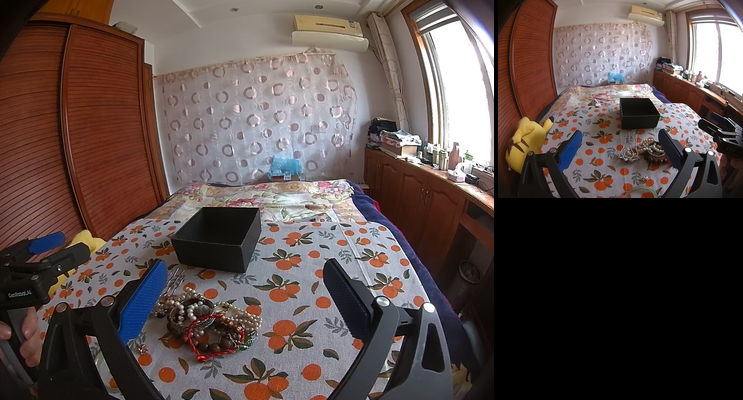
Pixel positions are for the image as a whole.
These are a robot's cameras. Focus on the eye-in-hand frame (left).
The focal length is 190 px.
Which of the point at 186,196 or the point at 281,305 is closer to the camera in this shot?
the point at 281,305

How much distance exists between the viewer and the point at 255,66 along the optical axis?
1770 millimetres

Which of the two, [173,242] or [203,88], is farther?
[203,88]

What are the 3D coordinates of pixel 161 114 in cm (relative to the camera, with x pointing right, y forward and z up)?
(-108.3, 209.1, 111.1)

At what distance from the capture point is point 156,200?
1.401 meters

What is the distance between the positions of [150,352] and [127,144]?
4.171 feet

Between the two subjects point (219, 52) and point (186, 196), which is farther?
point (219, 52)

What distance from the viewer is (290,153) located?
6.947ft

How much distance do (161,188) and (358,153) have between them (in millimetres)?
2107

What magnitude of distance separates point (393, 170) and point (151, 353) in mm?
1935

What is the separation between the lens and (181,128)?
7.017 feet

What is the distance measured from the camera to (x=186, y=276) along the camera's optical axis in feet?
0.956

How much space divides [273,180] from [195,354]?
1911 mm

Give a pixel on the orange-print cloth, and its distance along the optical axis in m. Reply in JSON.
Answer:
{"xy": [308, 296], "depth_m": 0.230}

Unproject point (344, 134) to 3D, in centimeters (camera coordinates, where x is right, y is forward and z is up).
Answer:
(109.7, 187.6, 74.6)

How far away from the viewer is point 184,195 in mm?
1451

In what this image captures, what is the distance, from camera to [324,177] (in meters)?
2.092

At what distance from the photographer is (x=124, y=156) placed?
1039mm
